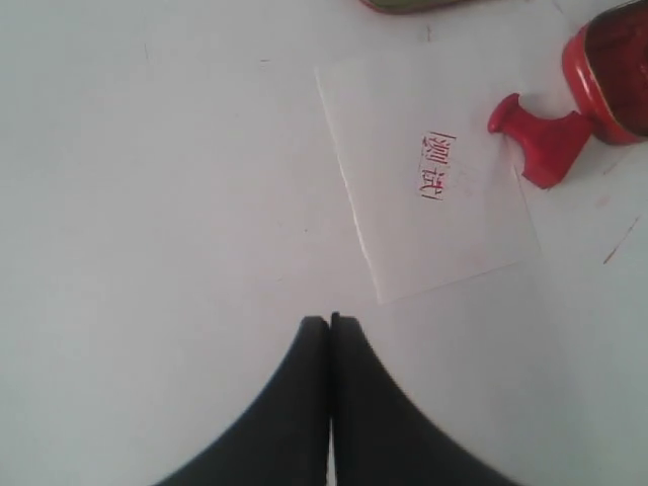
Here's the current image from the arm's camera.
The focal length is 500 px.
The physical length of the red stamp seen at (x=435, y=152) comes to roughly 4.0 cm.
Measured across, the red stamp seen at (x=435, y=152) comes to 1.7 cm.
